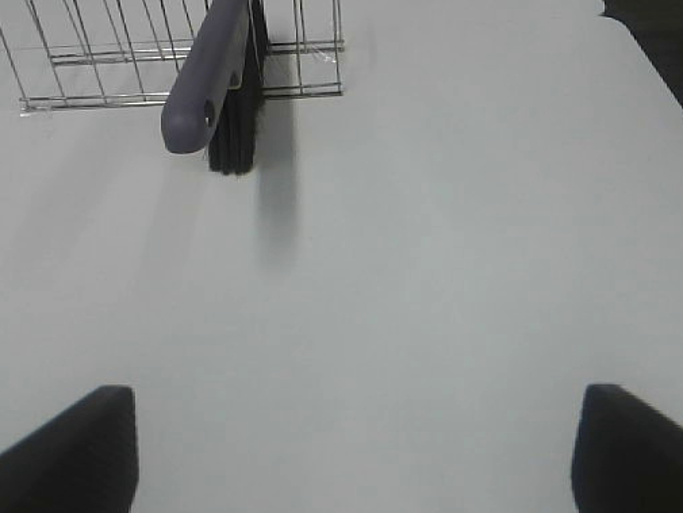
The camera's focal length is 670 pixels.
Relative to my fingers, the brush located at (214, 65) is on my left.
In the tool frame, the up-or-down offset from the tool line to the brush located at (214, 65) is 1.2 inches up.
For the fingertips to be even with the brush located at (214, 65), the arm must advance 14.3 inches.
